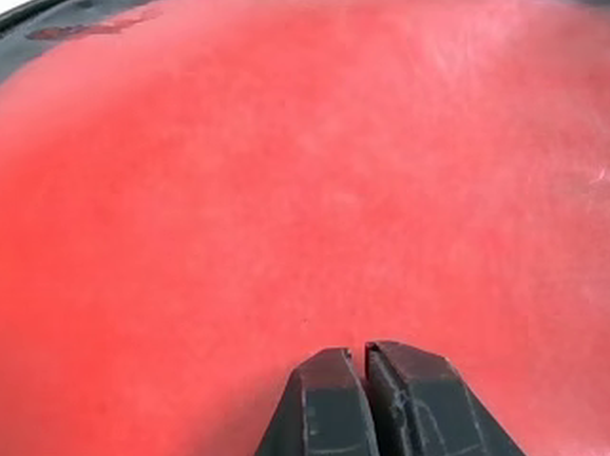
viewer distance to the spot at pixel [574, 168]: 14 cm
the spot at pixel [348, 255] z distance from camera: 12 cm
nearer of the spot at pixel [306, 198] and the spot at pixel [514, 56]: the spot at pixel [306, 198]
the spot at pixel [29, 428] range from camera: 10 cm
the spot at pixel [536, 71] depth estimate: 15 cm
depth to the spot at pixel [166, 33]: 16 cm
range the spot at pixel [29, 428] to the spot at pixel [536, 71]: 12 cm
